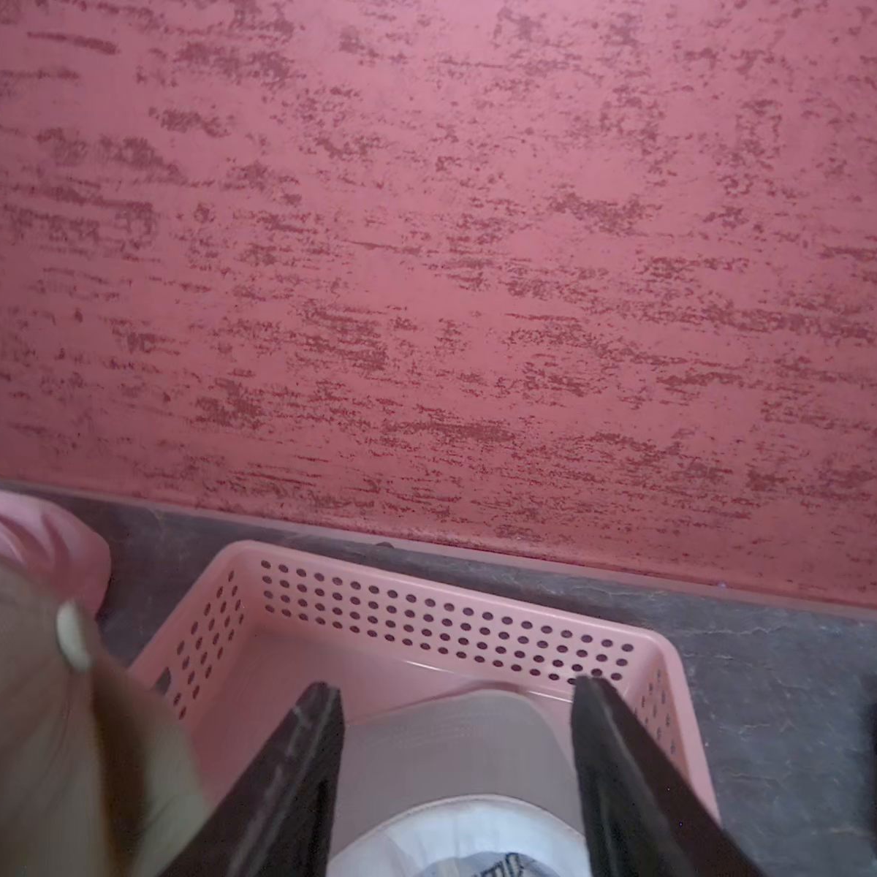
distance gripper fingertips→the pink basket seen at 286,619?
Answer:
356 millimeters.
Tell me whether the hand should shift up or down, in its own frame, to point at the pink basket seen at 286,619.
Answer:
Down.
